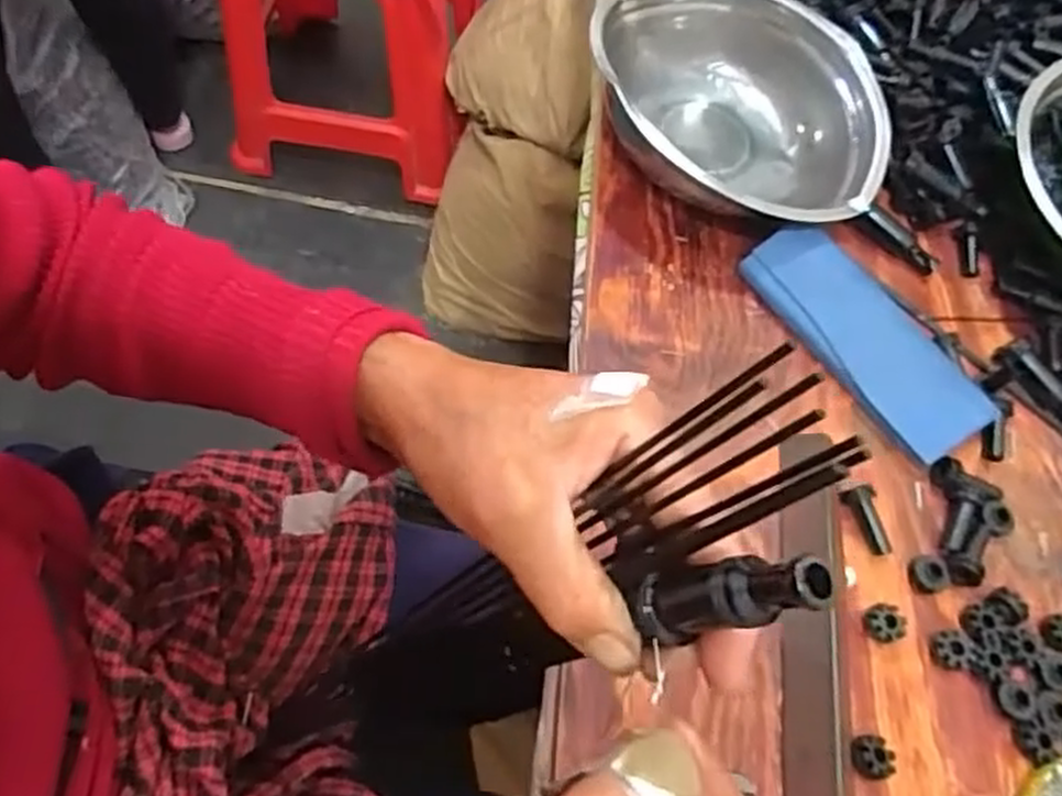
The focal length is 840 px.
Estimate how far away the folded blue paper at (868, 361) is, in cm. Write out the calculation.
Opposite edges: (768, 237), (966, 443)
Actual size ≈ 17.5 cm
Apparent size = √((966 - 768)² + (443 - 237)²) = 286 px
Distance from the camera = focal length · actual size / apparent size = 840 · 17.5 / 286 = 51.4 cm
